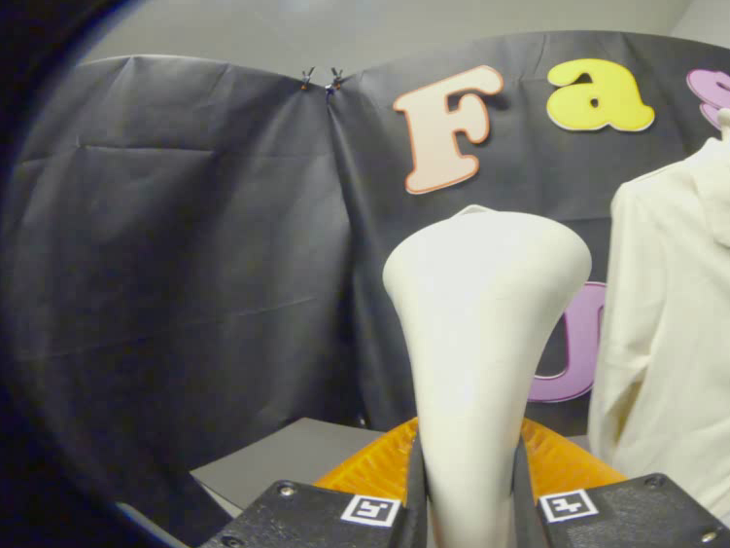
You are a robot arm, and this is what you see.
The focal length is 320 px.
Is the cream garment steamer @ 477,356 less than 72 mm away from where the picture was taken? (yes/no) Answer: no
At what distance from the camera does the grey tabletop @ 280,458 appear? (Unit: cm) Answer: 41.5 cm
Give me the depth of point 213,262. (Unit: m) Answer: 0.597 m
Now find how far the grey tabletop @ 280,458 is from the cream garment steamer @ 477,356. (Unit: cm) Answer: 47.0 cm
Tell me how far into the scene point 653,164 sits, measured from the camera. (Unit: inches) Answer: 15.0 in
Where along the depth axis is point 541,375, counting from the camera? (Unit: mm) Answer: 545 mm
